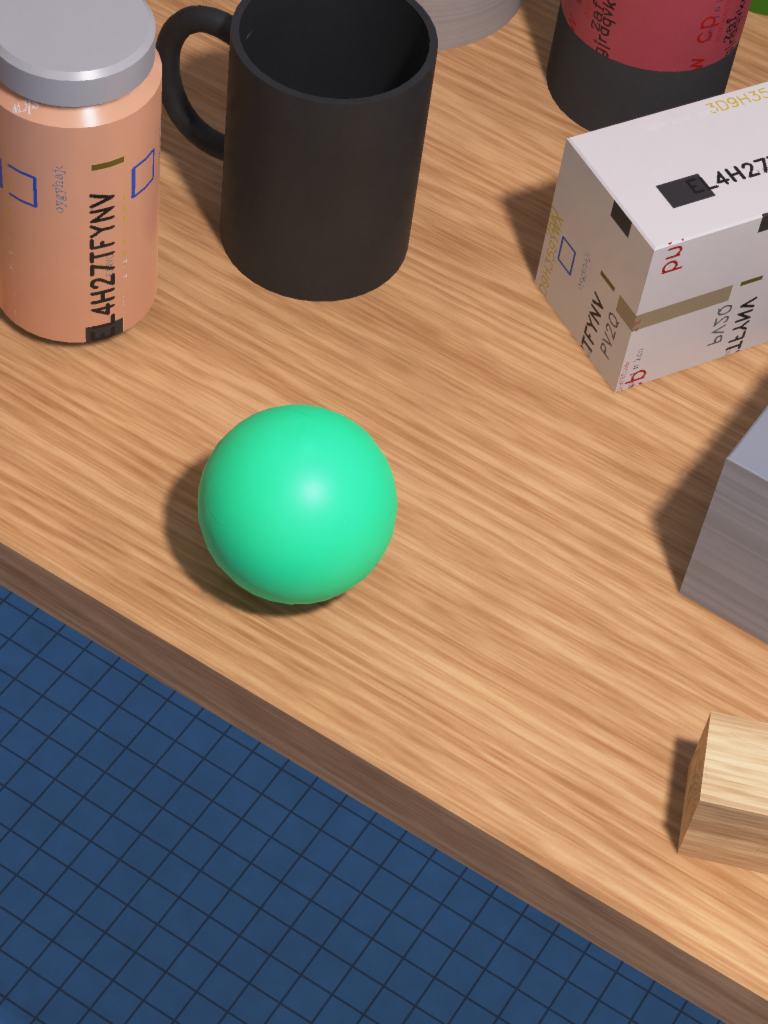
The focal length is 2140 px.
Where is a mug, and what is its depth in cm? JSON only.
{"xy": [307, 153], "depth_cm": 76.1}
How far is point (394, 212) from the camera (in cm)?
80.0
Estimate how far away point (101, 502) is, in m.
0.75
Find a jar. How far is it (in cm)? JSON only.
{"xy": [79, 165], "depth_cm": 71.8}
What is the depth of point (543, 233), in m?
0.85
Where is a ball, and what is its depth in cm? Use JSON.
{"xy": [297, 504], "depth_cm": 68.2}
